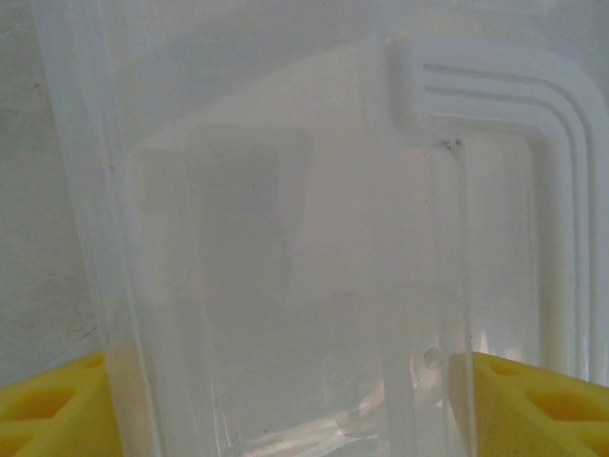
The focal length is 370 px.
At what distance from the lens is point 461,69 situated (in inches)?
8.60

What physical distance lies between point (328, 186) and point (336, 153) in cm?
1.8

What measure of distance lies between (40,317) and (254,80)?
0.15 m

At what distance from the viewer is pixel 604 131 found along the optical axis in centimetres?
26.7

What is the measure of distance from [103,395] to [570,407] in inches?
3.37

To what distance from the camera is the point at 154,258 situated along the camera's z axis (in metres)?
0.18

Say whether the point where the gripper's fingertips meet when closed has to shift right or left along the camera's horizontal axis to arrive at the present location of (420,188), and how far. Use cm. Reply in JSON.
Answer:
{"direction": "right", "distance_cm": 7.2}

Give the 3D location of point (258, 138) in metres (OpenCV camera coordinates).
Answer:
(-0.021, -0.046, 0.191)

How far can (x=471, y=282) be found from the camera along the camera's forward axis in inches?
9.55

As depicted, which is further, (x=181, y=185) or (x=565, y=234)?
(x=565, y=234)

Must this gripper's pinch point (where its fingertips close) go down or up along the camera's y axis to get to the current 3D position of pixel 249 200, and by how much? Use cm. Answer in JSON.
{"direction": "up", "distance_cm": 5.0}

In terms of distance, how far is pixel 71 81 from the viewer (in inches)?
6.38

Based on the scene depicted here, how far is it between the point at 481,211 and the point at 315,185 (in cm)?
11.6

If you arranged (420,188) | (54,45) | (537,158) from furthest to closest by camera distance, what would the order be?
(537,158), (420,188), (54,45)

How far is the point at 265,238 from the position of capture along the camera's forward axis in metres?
0.20

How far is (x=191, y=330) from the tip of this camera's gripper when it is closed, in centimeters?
11.1

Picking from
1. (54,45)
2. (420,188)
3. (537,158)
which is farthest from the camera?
(537,158)

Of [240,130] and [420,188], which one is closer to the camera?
[240,130]

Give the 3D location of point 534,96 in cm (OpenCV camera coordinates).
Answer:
(15.3, -8.7, 24.1)

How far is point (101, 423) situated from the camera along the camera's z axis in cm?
6.0

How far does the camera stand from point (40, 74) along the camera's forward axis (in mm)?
157

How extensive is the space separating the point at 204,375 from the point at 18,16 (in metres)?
0.18

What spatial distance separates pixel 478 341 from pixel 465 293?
3.6cm

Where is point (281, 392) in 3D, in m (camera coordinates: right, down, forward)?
(-0.010, 0.089, 0.203)

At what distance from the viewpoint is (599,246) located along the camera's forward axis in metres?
0.27

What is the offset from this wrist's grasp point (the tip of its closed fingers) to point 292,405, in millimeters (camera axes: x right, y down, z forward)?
(-4, 62, 113)
